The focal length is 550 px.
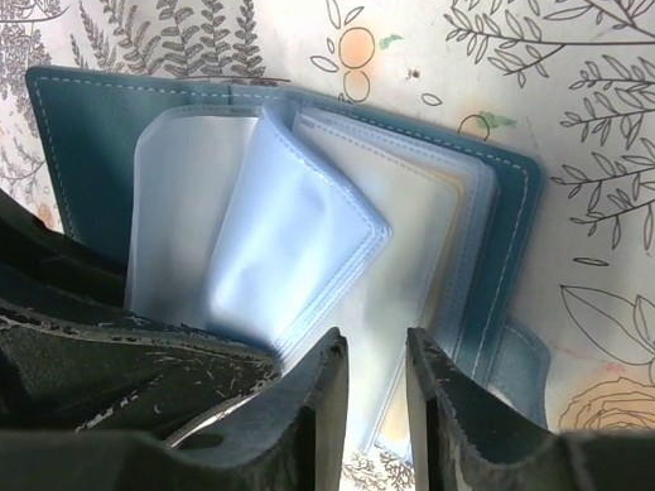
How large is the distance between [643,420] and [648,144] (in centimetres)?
6.4

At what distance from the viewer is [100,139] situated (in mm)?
178

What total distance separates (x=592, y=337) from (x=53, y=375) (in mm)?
141

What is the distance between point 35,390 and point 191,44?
0.125m

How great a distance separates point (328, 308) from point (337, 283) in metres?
0.010

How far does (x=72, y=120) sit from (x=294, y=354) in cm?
9.9

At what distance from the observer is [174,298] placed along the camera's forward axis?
0.181 metres

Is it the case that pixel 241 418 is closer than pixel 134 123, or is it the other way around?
pixel 241 418

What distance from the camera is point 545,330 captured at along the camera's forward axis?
0.432ft

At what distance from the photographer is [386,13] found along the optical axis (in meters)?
0.145

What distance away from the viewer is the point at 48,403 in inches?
6.13

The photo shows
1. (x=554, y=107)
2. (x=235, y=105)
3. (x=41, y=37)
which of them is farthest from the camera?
(x=41, y=37)

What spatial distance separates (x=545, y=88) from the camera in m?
0.120

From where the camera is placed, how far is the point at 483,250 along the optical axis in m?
0.136

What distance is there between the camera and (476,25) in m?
0.129

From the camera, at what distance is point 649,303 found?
4.48 inches

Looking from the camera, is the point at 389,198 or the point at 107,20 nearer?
the point at 389,198

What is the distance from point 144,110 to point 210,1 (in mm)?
45

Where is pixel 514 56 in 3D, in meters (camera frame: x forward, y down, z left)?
(0.124, -0.043, -0.043)

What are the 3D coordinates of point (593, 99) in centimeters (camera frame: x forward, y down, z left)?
(11.3, -3.1, -5.7)

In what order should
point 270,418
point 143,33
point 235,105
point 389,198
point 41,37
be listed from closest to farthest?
1. point 270,418
2. point 389,198
3. point 235,105
4. point 143,33
5. point 41,37

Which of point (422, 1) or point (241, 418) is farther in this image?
point (422, 1)

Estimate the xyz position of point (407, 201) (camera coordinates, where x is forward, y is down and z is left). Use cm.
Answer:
(14.6, -1.2, -2.2)
